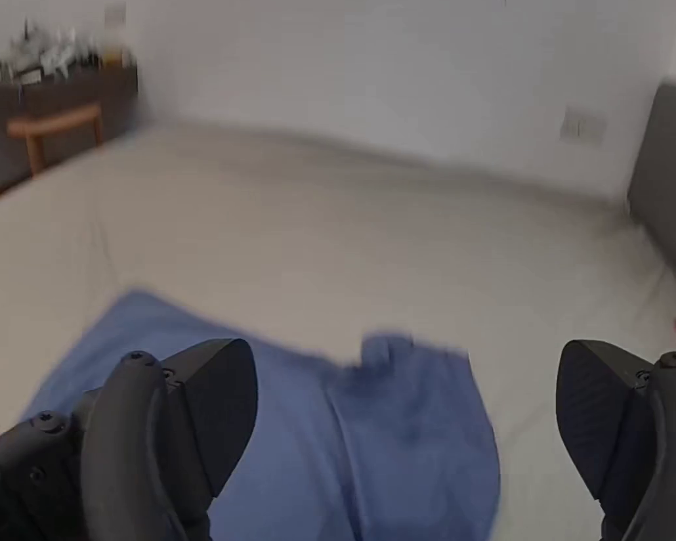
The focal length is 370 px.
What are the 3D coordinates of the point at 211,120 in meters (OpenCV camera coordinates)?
(-0.597, -0.644, 1.550)

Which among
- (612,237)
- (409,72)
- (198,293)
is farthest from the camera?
(409,72)

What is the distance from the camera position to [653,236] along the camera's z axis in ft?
3.059

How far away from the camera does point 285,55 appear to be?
1277mm

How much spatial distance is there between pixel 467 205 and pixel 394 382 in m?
0.699

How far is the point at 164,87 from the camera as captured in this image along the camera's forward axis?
60.73 inches

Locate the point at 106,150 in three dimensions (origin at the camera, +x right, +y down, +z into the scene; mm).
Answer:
(-959, -415, 1294)

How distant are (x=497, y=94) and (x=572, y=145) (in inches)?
13.70

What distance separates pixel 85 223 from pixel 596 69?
5.489 ft

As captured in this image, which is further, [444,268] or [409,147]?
[409,147]

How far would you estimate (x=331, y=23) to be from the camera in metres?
1.151

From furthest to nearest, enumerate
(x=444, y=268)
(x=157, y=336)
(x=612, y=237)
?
(x=612, y=237) → (x=444, y=268) → (x=157, y=336)

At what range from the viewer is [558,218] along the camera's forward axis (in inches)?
40.18

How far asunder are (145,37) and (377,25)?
117.5 centimetres

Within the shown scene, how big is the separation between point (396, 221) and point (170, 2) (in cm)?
143.9

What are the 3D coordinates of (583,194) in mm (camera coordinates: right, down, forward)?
(929, -252, 1181)

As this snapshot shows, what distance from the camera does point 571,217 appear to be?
1035mm

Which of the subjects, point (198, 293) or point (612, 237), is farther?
point (612, 237)

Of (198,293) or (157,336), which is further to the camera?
(198,293)

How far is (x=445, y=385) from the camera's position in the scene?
56.3cm

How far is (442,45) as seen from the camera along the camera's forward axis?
107.4 centimetres

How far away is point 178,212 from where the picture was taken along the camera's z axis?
957 mm

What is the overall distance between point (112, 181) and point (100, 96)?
0.632 meters
